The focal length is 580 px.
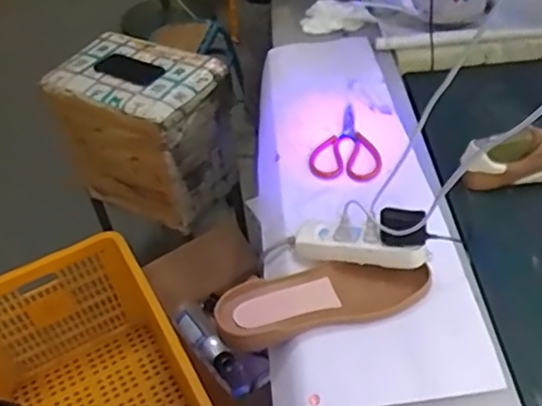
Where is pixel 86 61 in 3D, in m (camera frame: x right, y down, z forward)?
(-0.434, -0.335, 1.398)

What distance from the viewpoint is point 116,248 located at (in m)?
1.487

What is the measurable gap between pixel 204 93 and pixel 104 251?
489 millimetres

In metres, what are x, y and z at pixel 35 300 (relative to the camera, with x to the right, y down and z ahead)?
(-0.577, 0.239, 1.470)

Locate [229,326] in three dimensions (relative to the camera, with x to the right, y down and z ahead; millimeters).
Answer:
(-49, 149, 703)

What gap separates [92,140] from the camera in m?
1.406

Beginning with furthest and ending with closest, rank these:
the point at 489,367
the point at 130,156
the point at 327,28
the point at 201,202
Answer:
the point at 201,202, the point at 130,156, the point at 327,28, the point at 489,367

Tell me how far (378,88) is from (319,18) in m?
0.268

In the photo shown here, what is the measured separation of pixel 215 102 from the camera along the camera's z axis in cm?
135.1

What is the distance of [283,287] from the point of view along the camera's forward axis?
74.3cm

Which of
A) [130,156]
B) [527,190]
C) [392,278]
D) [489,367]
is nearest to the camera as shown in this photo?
[489,367]

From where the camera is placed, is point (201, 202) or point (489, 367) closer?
point (489, 367)

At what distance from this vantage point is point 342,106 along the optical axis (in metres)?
1.020

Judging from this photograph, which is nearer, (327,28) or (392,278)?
(392,278)

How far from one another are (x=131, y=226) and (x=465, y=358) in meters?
1.314

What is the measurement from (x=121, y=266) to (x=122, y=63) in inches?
20.33

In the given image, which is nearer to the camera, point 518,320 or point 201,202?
point 518,320

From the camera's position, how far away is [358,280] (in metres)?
0.750

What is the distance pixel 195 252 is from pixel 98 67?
50.6 cm

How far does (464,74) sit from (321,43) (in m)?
0.301

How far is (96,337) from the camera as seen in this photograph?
1660 mm

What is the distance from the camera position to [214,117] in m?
1.382

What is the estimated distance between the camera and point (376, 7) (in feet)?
3.918
